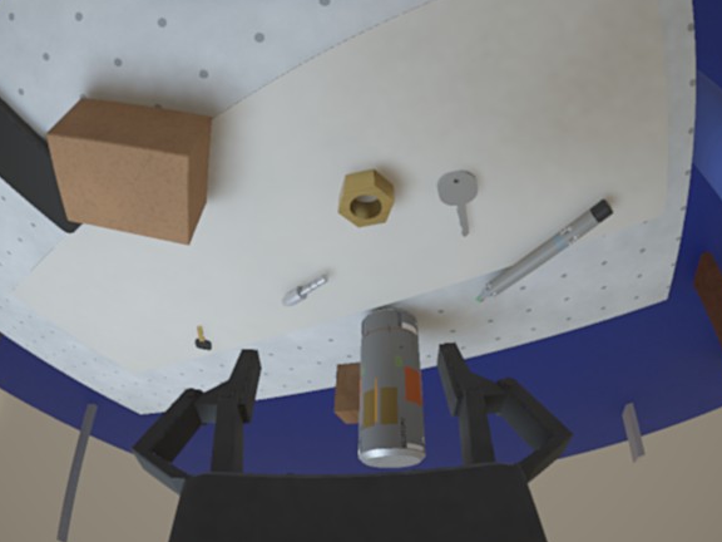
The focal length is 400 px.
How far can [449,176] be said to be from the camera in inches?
9.68

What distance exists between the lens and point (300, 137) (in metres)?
0.23

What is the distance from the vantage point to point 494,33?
0.18 metres

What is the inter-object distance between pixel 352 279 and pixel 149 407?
0.52 metres

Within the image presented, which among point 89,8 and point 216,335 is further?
point 216,335

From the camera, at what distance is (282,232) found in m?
0.29

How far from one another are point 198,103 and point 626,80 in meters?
0.25

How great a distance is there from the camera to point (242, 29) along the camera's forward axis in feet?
0.58

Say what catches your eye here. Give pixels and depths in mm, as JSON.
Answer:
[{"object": "plug", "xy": [301, 291], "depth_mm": 333}, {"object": "key", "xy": [458, 193], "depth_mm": 257}, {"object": "nut", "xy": [366, 210], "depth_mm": 263}, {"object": "box", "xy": [132, 167], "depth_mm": 192}, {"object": "marker", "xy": [548, 250], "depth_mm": 284}, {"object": "phone", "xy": [13, 152], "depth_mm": 211}]

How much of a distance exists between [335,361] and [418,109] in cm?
31.1

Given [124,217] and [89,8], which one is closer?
[89,8]

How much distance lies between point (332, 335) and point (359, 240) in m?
0.14

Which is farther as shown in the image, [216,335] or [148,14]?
[216,335]

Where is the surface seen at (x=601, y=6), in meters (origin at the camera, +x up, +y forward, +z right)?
(0.139, 0.155, 0.127)

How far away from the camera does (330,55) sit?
19.0cm

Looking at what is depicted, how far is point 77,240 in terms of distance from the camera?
0.30 meters

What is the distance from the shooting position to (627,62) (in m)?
0.18

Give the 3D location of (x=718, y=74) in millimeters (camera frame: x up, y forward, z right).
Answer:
(520, 676, 943)
